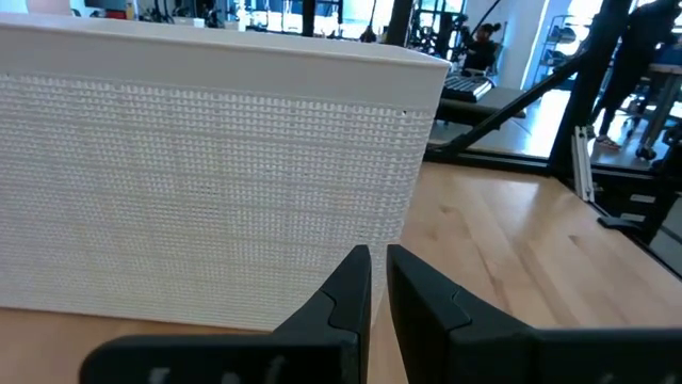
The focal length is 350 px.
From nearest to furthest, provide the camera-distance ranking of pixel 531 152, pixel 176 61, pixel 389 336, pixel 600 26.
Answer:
pixel 176 61
pixel 389 336
pixel 600 26
pixel 531 152

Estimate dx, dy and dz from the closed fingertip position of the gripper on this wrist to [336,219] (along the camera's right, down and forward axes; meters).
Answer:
(-0.015, -0.004, 0.110)

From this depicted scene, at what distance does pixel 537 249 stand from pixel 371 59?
0.381 meters

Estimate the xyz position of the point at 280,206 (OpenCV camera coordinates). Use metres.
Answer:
(-0.039, 0.007, 0.216)

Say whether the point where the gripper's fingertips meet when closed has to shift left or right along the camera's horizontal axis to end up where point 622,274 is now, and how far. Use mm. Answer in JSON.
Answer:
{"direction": "right", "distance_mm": 320}

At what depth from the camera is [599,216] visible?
54.4 cm

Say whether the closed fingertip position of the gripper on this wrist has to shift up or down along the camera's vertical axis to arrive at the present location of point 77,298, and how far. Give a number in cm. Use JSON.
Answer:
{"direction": "down", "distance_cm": 6.1}

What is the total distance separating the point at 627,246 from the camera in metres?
0.461

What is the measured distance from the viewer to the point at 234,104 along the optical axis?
0.611 feet

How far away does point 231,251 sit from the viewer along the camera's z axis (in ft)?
0.771

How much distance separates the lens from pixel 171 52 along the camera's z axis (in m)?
0.173

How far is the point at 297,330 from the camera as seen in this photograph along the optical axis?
0.058 meters

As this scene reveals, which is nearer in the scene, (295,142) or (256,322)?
(295,142)

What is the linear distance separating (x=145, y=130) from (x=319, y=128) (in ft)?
0.325

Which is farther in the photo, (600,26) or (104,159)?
(600,26)

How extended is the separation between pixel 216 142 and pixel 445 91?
0.961 m

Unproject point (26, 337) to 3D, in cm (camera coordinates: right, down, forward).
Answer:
(-24.2, 10.8, 26.0)

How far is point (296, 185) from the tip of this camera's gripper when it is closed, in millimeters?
109

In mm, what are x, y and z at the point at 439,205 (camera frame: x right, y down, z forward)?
(147, 15, 528)

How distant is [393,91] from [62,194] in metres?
0.215

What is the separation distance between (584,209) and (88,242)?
0.656 m

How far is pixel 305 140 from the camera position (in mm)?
195

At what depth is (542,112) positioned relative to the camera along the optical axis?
2.356ft

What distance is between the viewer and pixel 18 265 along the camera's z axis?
24.9 centimetres

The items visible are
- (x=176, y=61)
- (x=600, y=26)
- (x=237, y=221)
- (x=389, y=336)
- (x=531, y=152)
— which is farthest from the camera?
(x=531, y=152)

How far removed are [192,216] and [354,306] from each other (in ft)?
0.605

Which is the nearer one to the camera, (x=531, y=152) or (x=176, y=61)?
(x=176, y=61)
